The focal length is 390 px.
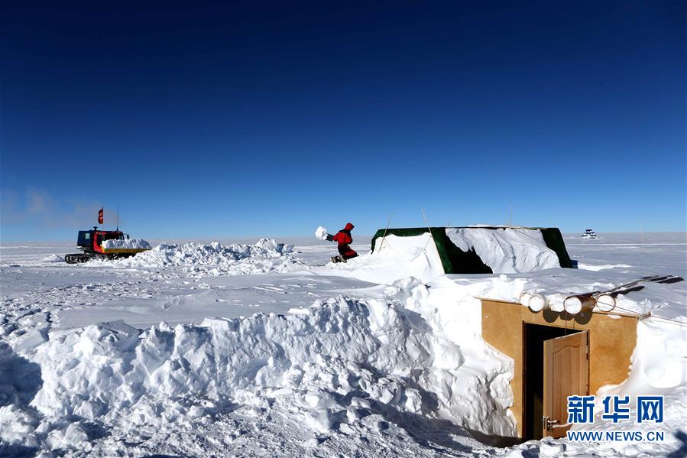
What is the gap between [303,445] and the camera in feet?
14.0

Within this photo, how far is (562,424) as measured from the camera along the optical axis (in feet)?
20.6

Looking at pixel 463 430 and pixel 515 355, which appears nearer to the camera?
pixel 463 430

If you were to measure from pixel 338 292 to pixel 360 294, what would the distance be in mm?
654

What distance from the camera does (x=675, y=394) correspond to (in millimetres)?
4516

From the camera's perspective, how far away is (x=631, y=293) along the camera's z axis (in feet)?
20.6

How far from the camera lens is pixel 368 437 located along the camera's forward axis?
14.8 ft

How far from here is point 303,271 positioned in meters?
12.1

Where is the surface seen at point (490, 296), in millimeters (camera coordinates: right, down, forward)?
(2821, 1293, 7496)

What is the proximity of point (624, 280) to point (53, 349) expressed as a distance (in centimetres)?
968

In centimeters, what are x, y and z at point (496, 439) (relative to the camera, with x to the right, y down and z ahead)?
(251, 345, 639)

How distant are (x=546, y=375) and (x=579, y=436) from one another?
193 cm

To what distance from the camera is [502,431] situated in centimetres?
658

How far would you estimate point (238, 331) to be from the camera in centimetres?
593

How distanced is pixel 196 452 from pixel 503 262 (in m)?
9.49

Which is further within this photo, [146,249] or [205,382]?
[146,249]

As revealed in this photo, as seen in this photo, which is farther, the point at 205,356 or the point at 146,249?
the point at 146,249

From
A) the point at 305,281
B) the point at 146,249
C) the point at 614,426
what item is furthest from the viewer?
the point at 146,249

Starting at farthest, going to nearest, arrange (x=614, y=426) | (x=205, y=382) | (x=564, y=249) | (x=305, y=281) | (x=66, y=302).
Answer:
(x=564, y=249), (x=305, y=281), (x=66, y=302), (x=205, y=382), (x=614, y=426)

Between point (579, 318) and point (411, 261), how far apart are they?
4893mm

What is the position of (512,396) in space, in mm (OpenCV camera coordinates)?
(2980, 2953, 6879)

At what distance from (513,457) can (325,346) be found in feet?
10.0

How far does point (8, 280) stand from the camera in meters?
11.7
